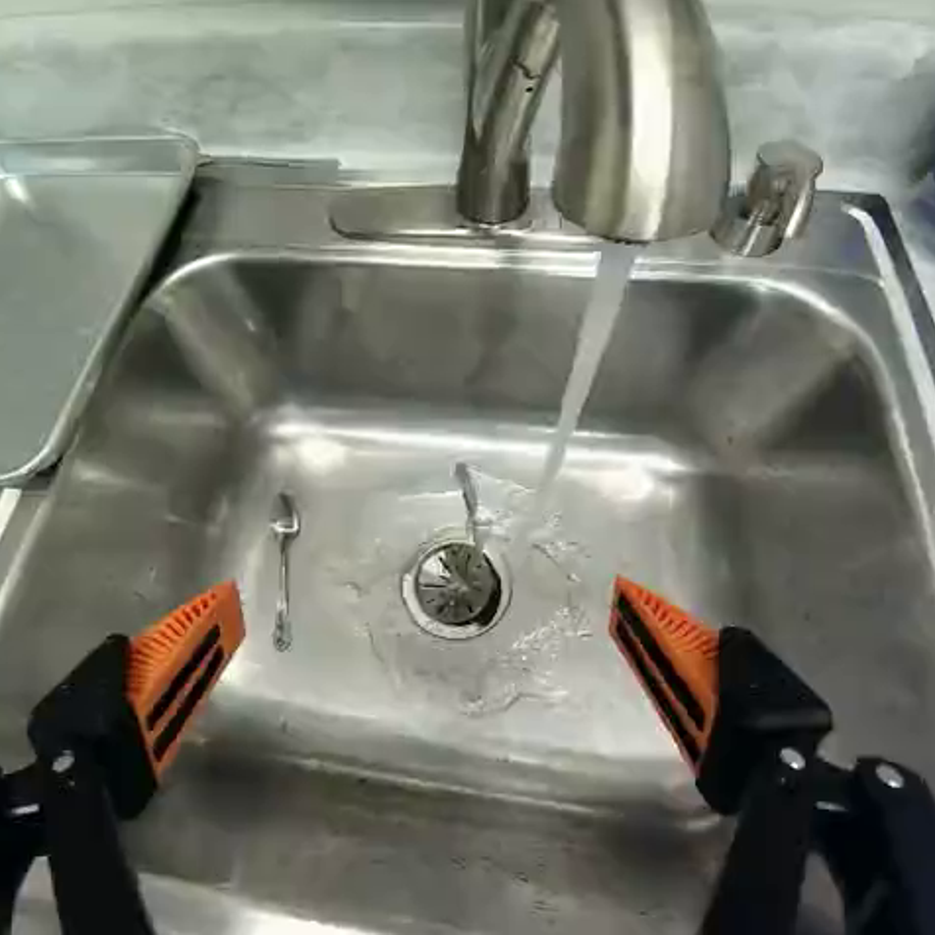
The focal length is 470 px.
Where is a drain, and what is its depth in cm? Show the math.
Position in the image: (454, 590)
Opposite edges: (403, 589), (507, 589)
Size in the image = 507 − 403 = 104 px
True size ≈ 10.7 cm
Depth = focal length × true size / size in the image = 470 × 10.7 / 104 = 48.4 cm
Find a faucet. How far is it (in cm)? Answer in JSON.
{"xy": [643, 154], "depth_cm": 13.1}
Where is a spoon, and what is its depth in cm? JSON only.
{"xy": [283, 521], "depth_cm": 50.0}
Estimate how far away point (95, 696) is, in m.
0.114
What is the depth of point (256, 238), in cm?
38.7
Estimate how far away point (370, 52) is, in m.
0.350
